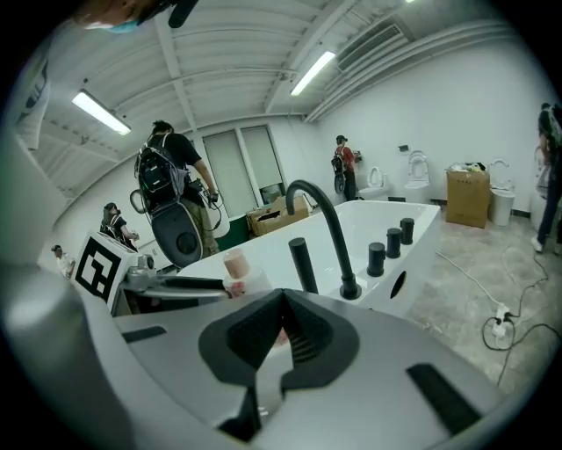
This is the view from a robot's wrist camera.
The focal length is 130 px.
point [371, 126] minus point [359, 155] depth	-2 ft.
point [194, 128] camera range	8 ft.
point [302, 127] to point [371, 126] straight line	7 ft.
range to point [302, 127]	11 ft.
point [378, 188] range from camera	7 ft.
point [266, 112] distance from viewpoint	9 ft.
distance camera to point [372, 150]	8 ft.
